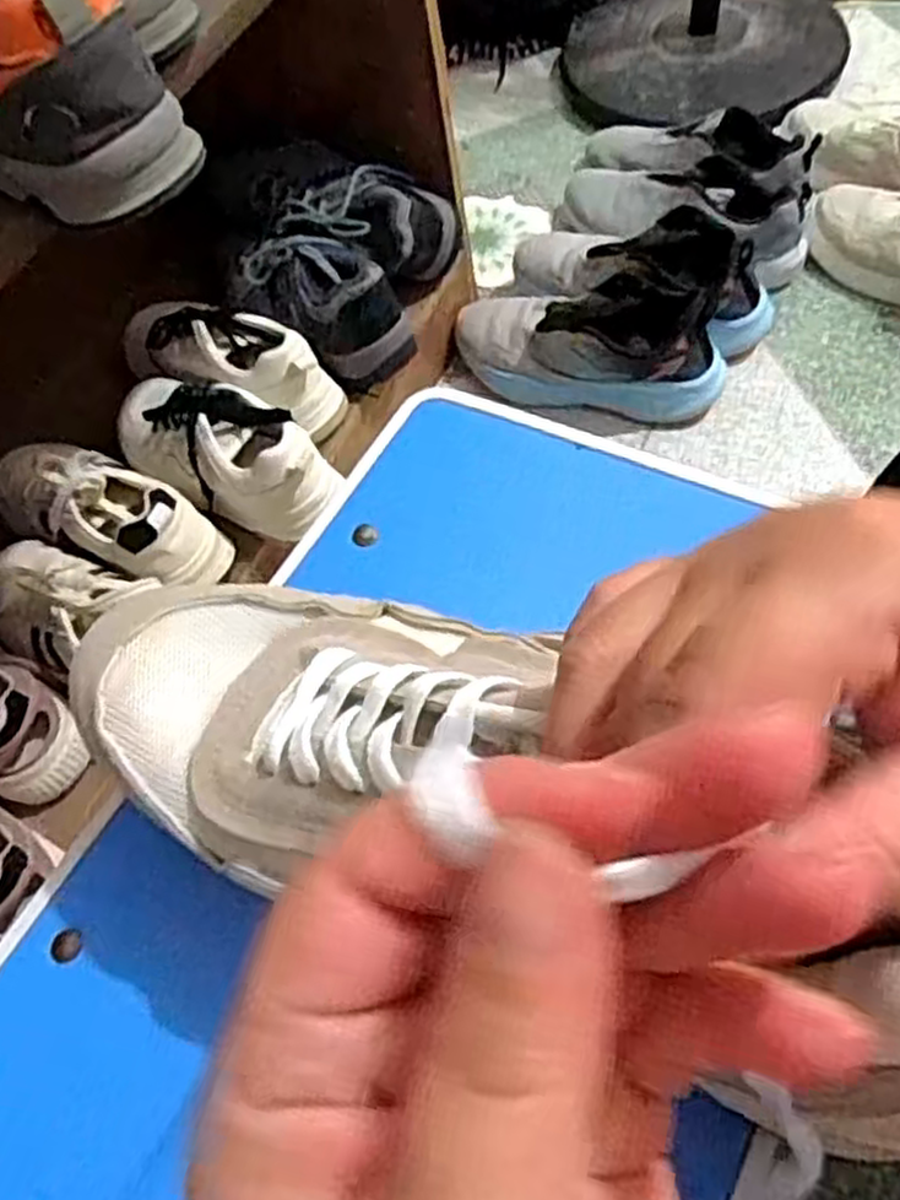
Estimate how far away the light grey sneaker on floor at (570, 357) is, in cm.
93.6
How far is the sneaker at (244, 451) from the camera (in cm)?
79.5
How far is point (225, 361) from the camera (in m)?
0.82
